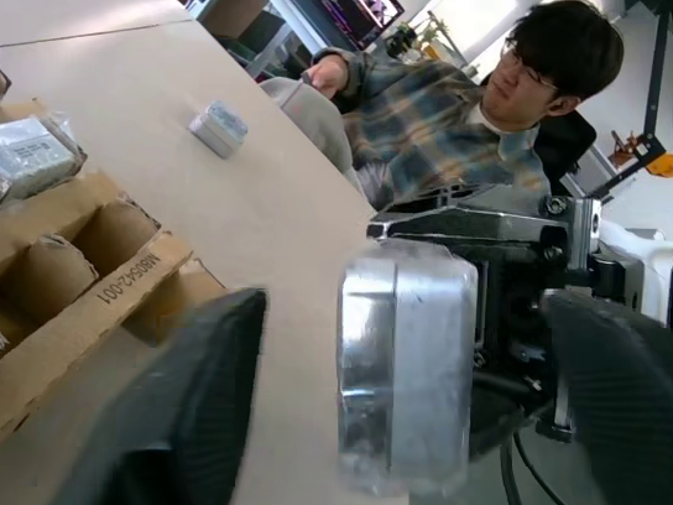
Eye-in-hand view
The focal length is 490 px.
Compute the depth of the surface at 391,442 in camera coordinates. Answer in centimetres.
around 8.8 cm
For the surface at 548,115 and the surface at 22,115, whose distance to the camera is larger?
the surface at 548,115
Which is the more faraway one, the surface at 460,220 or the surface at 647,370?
the surface at 460,220
